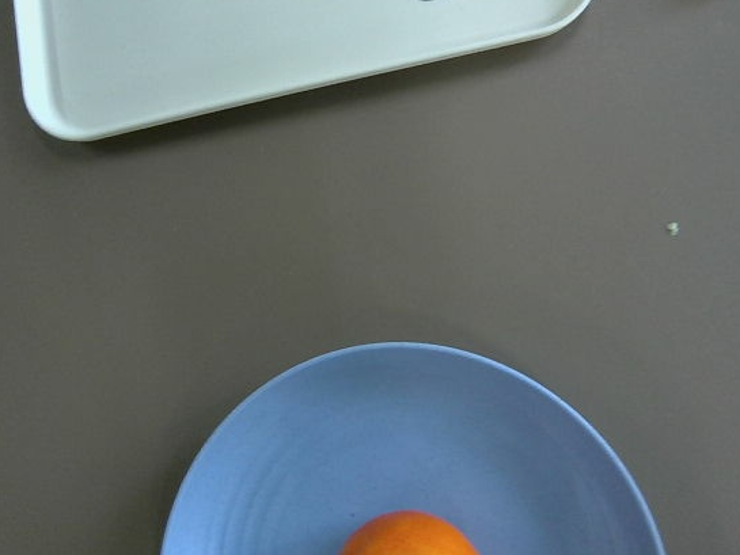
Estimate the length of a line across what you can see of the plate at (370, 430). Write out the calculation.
True size ~ 18.5 cm
Edge pixels: (202, 449), (610, 449)
Apparent size = 610 - 202 = 408 px
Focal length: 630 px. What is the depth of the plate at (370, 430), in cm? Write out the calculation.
Distance = focal length * true size / apparent size = 630 * 18.5 / 408 = 28.6 cm
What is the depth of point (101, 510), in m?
0.34
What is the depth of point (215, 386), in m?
0.34
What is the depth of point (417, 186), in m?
0.34
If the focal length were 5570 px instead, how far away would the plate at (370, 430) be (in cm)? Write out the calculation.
Distance = focal length * true size / apparent size = 5570 * 18.5 / 408 = 252.6 cm
